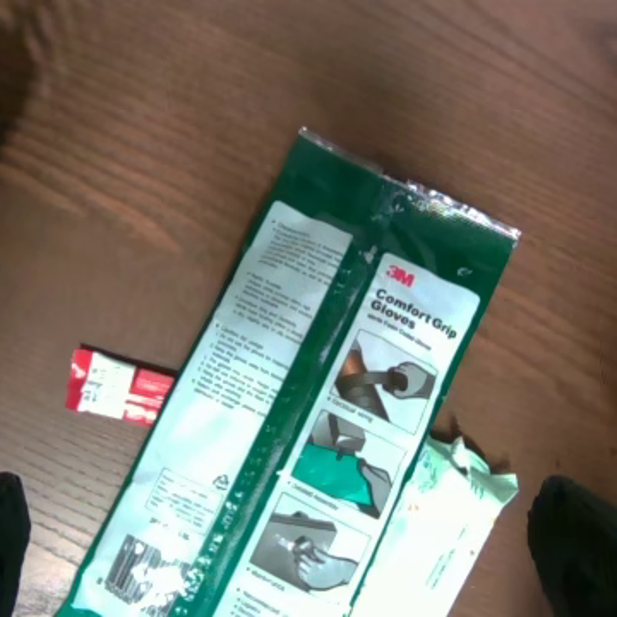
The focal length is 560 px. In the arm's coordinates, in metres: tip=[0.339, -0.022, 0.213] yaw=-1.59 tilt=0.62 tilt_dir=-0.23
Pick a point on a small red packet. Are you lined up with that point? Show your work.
Small red packet: at (120, 388)
Where the gripper would land if lowered straight down: (215, 431)
Gap right in the image ≈ -0.051 m
Gap up in the image ≈ 0.022 m
Image right, in the arm's axes = (cos(yaw), sin(yaw)) = (cos(-1.59), sin(-1.59)) = (-0.019, -1.000)
Image up, in the arm's axes = (-sin(yaw), cos(yaw)) = (1.000, -0.019)
Move = gap right * image right + gap up * image up = -0.051 * (-0.019, -1.000) + 0.022 * (1.000, -0.019) = (0.023, 0.051) m
Target = tip + move = (0.339, -0.022) + (0.023, 0.051) = (0.362, 0.029) m
Length of the move = sqrt(0.023^2 + 0.051^2) = 0.056 m
Lined up (within 0.02 m)? 0.056 >= 0.02, so no
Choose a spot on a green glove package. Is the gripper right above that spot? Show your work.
Green glove package: at (242, 533)
Where the gripper would land if lowered straight down: (215, 431)
Gap right in the image ≈ 0.014 m
Gap up in the image ≈ -0.051 m
Image right, in the arm's axes = (cos(yaw), sin(yaw)) = (cos(-1.59), sin(-1.59)) = (-0.019, -1.000)
Image up, in the arm's axes = (-sin(yaw), cos(yaw)) = (1.000, -0.019)
Move = gap right * image right + gap up * image up = 0.014 * (-0.019, -1.000) + (-0.051) * (1.000, -0.019) = (-0.051, -0.013) m
Target = tip + move = (0.339, -0.022) + (-0.051, -0.013) = (0.288, -0.035) m
Length of the move = sqrt((-0.051)^2 + (-0.013)^2) = 0.053 m
Lined up (within 0.02 m)? 0.053 >= 0.02, so no
